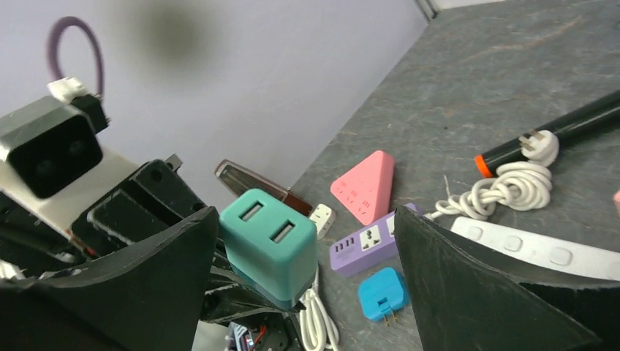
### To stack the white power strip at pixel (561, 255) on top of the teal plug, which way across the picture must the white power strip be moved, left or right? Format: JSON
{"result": "left"}

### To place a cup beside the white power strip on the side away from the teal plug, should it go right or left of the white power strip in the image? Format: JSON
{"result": "right"}

